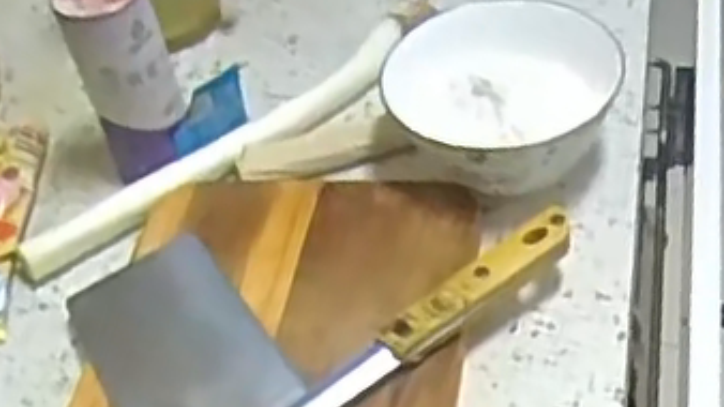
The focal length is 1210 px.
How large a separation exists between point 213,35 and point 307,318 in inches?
12.73

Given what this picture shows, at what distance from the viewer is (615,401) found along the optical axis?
2.018 ft

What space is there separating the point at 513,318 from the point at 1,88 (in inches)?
17.49

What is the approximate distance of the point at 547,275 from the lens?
67.8cm

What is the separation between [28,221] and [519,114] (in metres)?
0.315

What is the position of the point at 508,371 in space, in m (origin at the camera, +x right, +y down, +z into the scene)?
(0.078, 0.090, 0.640)

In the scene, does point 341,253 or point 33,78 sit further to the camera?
point 33,78

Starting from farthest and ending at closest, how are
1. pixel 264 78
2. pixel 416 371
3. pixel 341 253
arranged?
pixel 264 78 > pixel 341 253 > pixel 416 371

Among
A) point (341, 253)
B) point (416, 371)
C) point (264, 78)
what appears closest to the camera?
point (416, 371)

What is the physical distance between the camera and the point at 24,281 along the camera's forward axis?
2.429 feet

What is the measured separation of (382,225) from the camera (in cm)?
71.2

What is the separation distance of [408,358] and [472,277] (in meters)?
0.056

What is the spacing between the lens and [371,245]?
70.3 centimetres

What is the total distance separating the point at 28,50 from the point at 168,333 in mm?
302

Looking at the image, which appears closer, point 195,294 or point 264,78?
point 195,294

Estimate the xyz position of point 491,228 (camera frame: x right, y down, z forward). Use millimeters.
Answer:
(78, 15, 726)

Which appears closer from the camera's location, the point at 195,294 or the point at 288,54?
the point at 195,294

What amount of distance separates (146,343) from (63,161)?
0.186 metres

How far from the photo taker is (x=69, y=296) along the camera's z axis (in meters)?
0.720

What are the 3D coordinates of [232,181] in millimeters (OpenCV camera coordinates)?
(-80, -14, 763)

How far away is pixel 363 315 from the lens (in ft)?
2.147

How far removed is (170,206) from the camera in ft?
2.472

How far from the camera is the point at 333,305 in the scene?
671 millimetres
